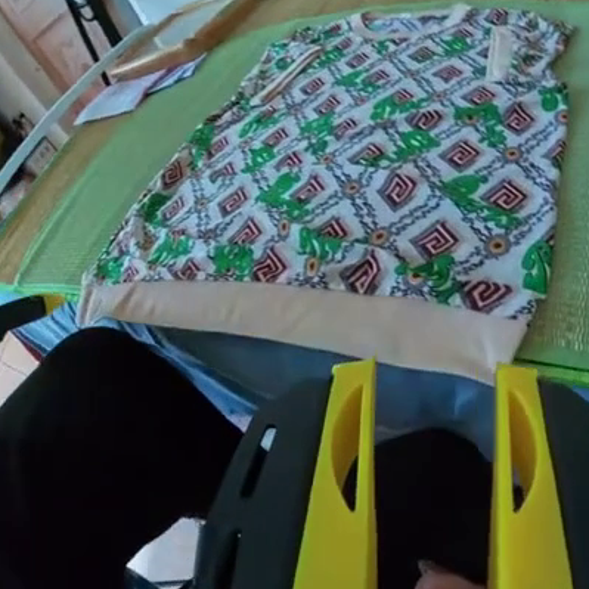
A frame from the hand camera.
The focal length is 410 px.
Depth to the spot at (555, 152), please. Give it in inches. 18.2
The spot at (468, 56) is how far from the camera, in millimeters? 700
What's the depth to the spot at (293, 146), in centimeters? 71.6
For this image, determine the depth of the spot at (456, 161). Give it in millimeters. 528
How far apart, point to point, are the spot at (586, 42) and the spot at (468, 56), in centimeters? 24.2
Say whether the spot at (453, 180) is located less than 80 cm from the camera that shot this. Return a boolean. True
